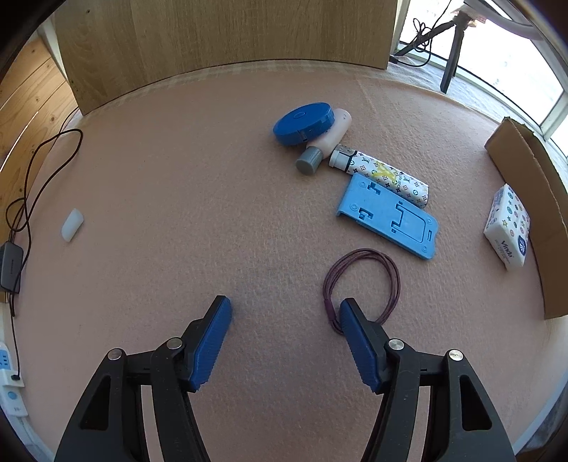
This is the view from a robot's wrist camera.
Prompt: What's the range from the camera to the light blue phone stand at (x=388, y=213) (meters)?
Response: It's roughly 0.139 m from the lens.

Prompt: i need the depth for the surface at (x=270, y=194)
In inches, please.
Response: Somewhere near 5.9 in.

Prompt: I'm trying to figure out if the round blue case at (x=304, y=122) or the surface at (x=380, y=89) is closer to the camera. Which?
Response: That would be the round blue case at (x=304, y=122).

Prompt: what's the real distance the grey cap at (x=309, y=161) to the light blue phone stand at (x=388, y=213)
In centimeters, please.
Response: It's about 6.6 cm.

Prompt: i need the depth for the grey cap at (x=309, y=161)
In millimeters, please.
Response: Estimated at 144 mm.

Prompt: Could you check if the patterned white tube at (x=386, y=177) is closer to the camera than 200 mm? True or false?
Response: True.

